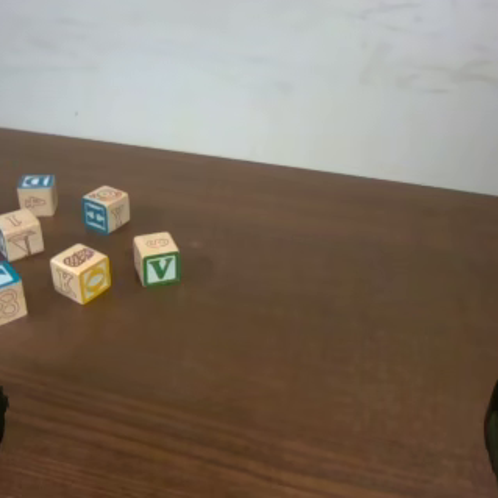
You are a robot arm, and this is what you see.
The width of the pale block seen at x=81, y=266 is 46 millimetres.
